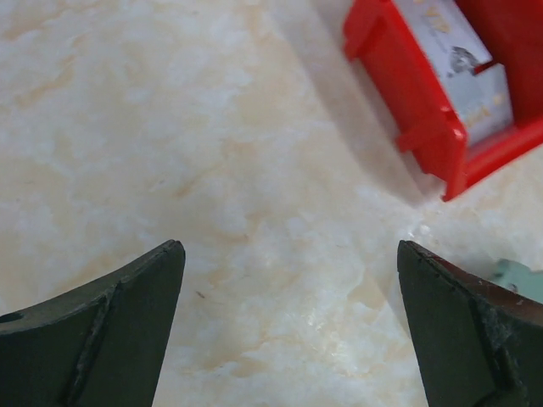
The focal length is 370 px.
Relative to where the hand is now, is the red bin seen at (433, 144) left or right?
right
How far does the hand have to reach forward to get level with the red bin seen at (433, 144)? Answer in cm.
12
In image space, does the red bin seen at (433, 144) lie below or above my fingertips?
above
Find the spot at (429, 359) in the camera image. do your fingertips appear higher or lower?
higher
